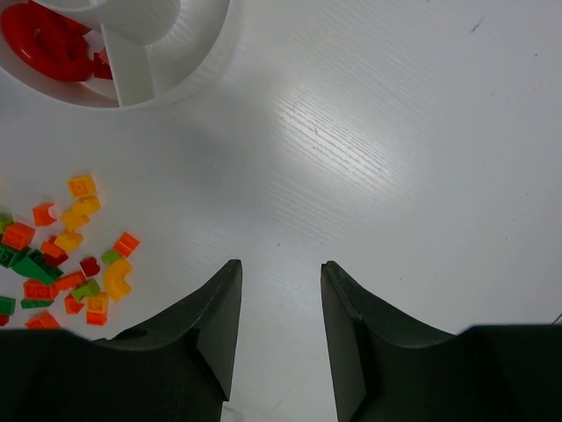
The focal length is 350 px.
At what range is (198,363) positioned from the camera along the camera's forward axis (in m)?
0.074

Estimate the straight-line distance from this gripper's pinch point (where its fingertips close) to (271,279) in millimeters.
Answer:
189

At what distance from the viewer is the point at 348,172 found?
0.306m

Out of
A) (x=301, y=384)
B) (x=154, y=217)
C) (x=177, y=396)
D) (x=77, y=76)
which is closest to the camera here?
(x=177, y=396)

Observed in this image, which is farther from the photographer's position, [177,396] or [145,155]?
[145,155]

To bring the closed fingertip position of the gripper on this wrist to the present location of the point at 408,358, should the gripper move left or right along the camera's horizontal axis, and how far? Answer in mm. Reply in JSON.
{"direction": "right", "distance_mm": 20}

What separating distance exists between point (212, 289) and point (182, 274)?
9.18 inches

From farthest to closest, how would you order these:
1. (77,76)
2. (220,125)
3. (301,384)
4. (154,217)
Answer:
(301,384), (154,217), (220,125), (77,76)

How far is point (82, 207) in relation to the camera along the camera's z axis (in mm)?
285

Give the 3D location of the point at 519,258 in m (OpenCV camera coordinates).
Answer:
(0.236, 0.044, 0.348)

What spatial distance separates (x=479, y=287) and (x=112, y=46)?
37.6 centimetres

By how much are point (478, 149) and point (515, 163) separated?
4.2 centimetres

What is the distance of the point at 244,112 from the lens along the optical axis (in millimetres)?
284

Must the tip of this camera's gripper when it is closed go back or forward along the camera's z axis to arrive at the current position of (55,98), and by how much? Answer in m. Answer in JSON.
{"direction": "forward", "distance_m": 0.037}

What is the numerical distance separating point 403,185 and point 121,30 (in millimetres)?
246

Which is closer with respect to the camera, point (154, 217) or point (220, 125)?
point (220, 125)

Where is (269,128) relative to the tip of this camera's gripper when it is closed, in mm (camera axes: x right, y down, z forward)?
(-12, -94, 140)

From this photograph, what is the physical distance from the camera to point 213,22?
0.249 m

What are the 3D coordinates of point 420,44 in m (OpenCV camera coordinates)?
(0.108, -0.138, 0.277)

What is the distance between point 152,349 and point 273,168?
0.258 metres

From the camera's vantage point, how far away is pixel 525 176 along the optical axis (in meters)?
0.321

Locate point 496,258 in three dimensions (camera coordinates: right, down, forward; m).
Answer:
(0.211, 0.044, 0.346)

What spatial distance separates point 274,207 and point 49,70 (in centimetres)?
18.8

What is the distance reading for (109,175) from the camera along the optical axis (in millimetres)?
291

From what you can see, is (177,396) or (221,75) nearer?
(177,396)

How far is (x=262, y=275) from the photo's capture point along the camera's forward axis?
0.332 m

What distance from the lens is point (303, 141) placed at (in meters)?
0.295
